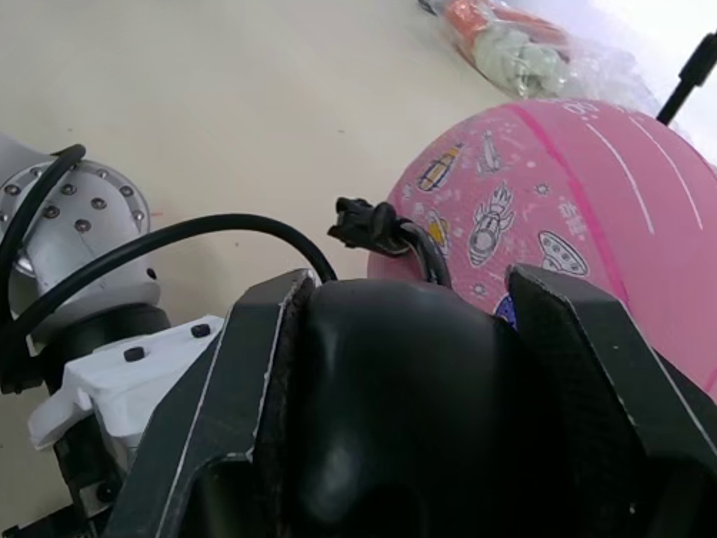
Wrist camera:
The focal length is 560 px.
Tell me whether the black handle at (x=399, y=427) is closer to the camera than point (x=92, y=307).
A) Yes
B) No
A
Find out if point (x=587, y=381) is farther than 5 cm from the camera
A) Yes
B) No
A
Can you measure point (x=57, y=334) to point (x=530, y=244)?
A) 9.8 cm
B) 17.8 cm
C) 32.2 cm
B
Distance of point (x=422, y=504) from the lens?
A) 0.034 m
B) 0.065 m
B
